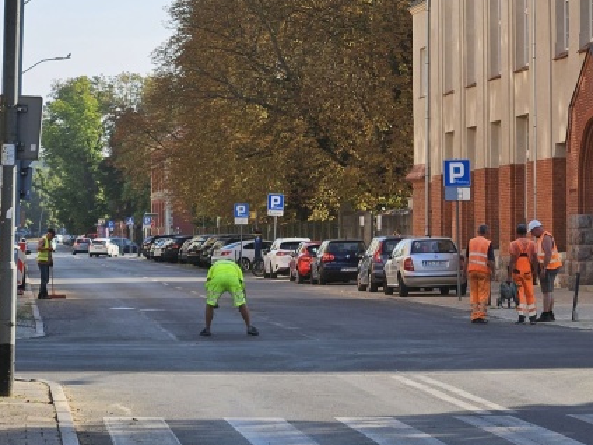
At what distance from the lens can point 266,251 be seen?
70.2 meters

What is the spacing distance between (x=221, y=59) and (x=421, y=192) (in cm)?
1225

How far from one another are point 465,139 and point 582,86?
13681mm

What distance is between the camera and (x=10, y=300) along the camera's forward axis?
15.2 m

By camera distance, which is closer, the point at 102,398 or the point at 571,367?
the point at 102,398

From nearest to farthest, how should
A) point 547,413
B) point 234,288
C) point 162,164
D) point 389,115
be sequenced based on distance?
point 547,413 → point 234,288 → point 389,115 → point 162,164

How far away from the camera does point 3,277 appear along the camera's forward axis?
49.6ft

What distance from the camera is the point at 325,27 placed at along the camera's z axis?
6199 cm

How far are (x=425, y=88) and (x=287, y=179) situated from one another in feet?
42.1

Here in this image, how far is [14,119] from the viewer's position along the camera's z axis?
15.4 m

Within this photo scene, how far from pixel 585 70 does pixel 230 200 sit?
34.8m

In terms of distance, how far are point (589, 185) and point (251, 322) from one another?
14875mm

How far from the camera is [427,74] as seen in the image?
5565 cm

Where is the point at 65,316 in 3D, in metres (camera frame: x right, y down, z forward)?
(-4.40, 1.80, 31.80)

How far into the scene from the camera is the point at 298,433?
13.0 m

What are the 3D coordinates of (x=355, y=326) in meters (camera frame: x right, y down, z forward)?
(1.00, 1.75, 27.99)

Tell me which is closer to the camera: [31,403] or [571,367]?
[31,403]

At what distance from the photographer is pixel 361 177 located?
62166 millimetres

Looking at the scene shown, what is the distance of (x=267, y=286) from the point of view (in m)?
52.9

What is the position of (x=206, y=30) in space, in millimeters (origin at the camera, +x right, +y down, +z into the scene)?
(-3539, -7548, 65581)

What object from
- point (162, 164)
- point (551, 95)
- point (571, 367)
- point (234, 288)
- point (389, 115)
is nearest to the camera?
point (571, 367)

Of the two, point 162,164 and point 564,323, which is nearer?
point 564,323

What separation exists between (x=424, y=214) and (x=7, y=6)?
143 ft
